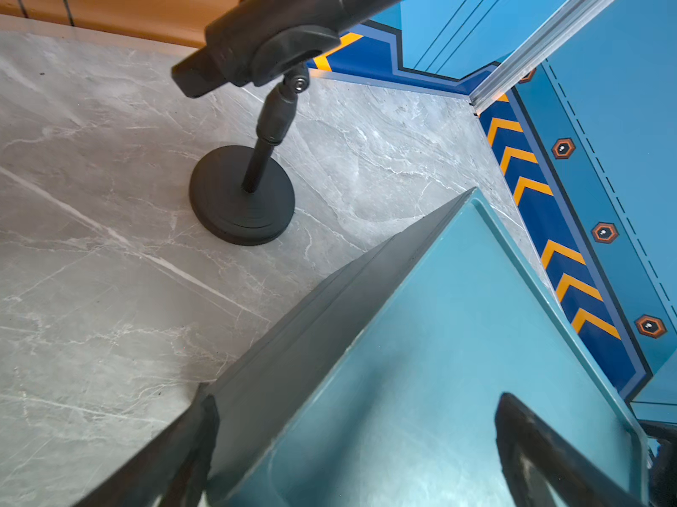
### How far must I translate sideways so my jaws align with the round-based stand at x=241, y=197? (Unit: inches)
5.2 in left

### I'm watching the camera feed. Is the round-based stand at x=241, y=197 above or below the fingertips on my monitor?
above

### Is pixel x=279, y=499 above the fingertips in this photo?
no

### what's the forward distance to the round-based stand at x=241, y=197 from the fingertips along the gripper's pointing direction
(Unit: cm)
approx. 24.5 cm

